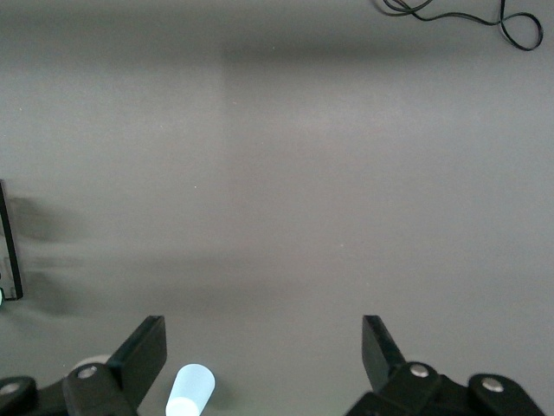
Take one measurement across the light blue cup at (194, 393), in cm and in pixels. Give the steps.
True span ≈ 7.0 cm
Opposite edges: (172, 386), (209, 398)
Apparent span = √((209 − 172)² + (398 − 386)²) = 39 px
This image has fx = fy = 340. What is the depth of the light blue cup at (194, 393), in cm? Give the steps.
Depth = focal length × true span ÷ apparent span = 340 × 7.0 ÷ 39 = 61.0 cm
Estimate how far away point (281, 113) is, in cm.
56.5
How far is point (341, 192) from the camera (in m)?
0.583
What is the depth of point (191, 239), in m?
0.602
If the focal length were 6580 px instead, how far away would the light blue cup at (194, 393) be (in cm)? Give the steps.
Depth = focal length × true span ÷ apparent span = 6580 × 7.0 ÷ 39 = 1181.0 cm
